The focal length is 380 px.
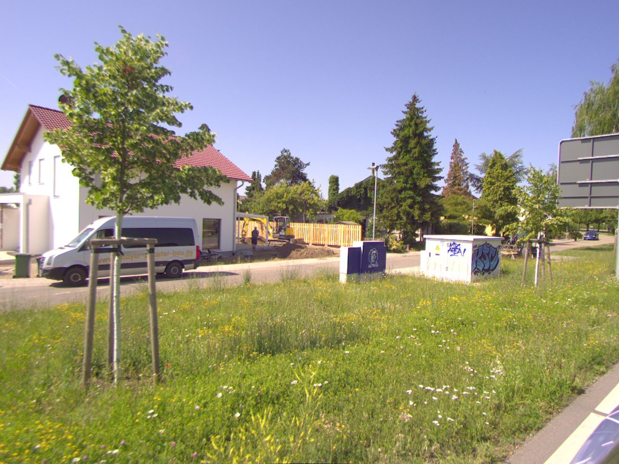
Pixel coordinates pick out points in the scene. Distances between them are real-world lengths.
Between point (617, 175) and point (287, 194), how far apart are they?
2854cm

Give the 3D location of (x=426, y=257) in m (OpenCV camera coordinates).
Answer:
(5.51, 1.15, 18.03)

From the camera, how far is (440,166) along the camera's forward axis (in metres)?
33.7

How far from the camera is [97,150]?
14.6 ft

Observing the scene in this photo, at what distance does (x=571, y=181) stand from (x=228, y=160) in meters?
22.2

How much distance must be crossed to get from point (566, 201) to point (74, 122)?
50.9 feet

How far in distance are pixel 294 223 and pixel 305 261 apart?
44.3 feet

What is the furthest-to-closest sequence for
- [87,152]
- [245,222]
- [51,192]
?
[245,222] > [51,192] > [87,152]

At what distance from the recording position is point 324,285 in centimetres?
1237

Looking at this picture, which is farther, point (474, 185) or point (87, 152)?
point (474, 185)

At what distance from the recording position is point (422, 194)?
34.1 meters

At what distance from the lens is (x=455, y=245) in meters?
16.9

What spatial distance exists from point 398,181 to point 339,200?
376 inches

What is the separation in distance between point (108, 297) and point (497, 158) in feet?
161

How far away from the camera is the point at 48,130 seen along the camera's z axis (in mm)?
4412

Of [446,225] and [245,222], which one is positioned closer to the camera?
[245,222]

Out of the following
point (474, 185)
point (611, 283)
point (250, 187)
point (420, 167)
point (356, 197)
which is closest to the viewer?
point (611, 283)

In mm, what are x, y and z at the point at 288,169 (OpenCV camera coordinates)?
(-3416, -9666, 61936)

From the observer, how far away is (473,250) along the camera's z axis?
53.5 feet

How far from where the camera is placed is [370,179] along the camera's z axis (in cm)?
4090

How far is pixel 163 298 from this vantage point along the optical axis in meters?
10.8

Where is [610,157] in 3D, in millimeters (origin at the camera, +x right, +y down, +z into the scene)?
(10267, -2454, 13078)

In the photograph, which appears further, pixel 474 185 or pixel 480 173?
pixel 474 185
